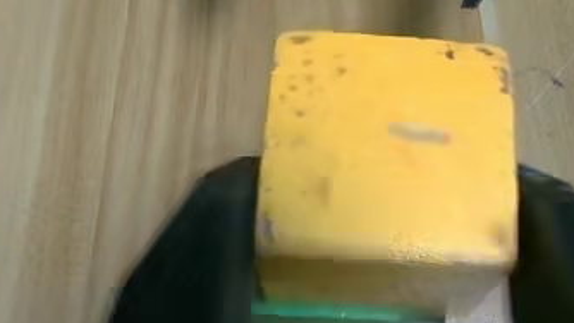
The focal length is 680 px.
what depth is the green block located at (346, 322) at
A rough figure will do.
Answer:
~0.13 m
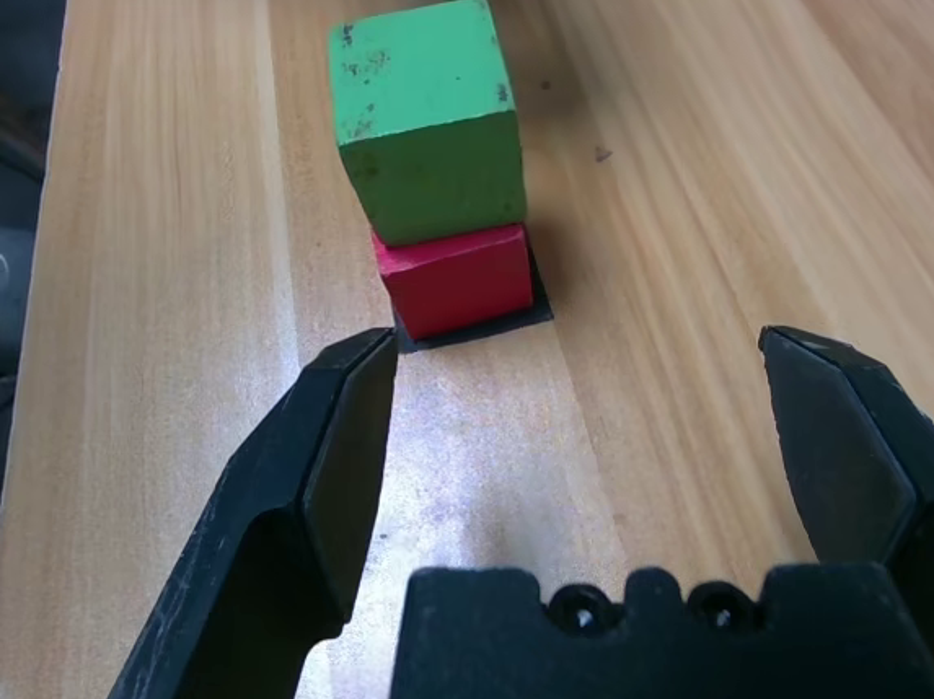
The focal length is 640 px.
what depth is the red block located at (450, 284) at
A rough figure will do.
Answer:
~0.18 m
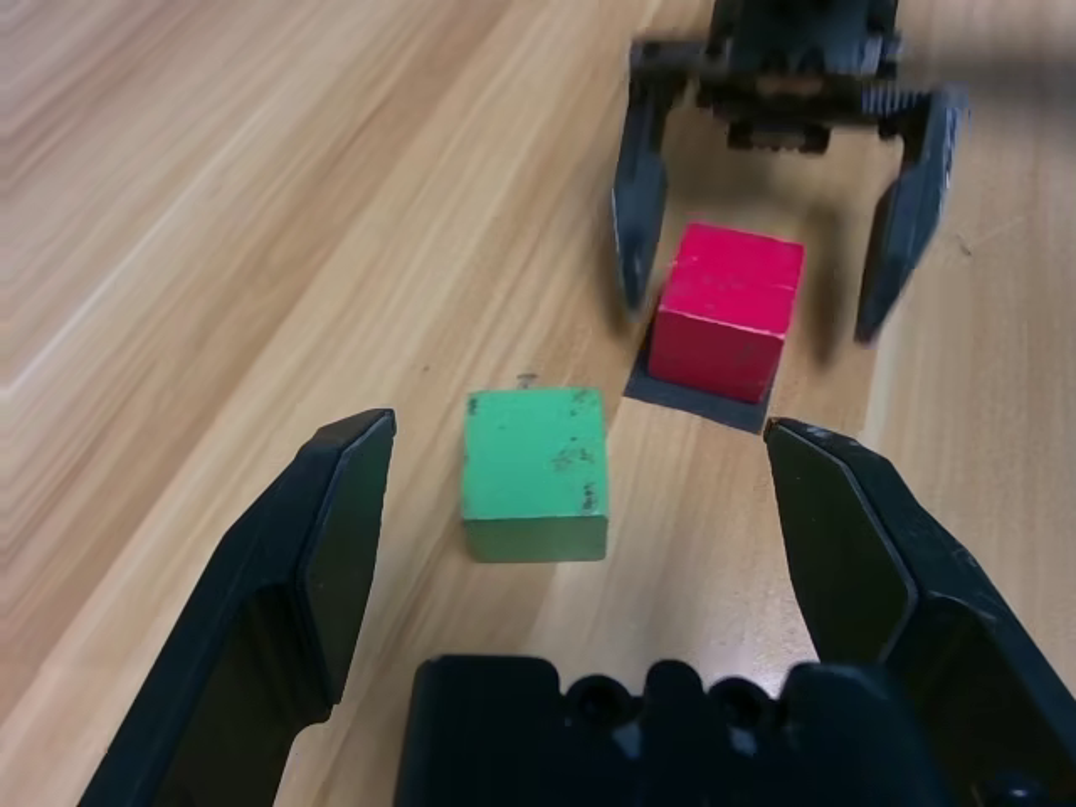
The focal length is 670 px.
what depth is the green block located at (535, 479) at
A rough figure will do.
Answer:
~0.18 m
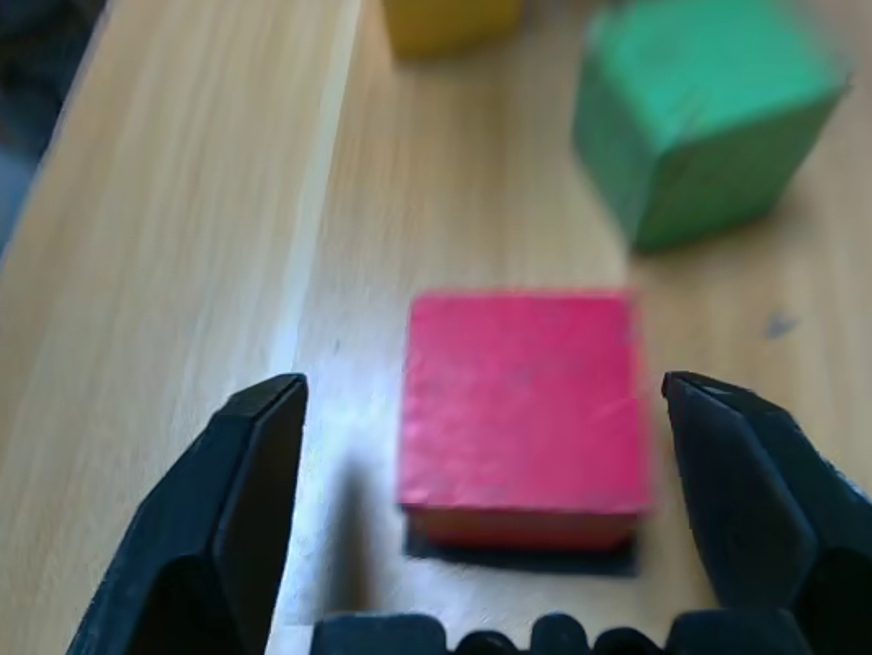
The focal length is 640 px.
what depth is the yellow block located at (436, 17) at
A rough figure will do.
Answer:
~0.19 m
